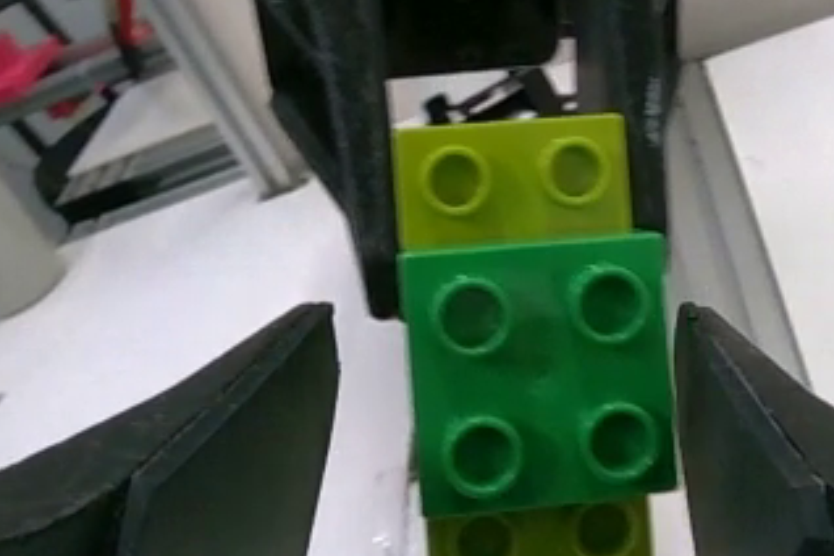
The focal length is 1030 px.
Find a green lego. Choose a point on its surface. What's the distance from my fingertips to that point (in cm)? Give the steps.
Where the fingertips would meet: pixel (501, 326), depth ≈ 14.9 cm
Green lego: pixel (486, 549), depth ≈ 13.8 cm
Forward = object depth − fingertip depth = 13.8 − 14.9 = -1.1 cm
Right of the fingertips ≈ -0.2 cm
Down from the fingertips ≈ 2.9 cm
Straight-line distance = √(forward² + right² + down²) = √((-1.1)² + (-0.2)² + 2.9²) = 3.1 cm
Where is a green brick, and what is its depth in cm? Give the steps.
Pixel: (538, 360)
Edge pixels: (531, 242), (554, 503)
Size in the image = √((554 − 531)² + (503 − 242)²) = 262 px
Actual size ≈ 3.3 cm
Depth = focal length × actual size / size in the image = 1030 × 3.3 / 262 = 13.0 cm
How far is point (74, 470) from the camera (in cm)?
8.5
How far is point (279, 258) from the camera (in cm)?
80.2
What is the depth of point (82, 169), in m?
1.13
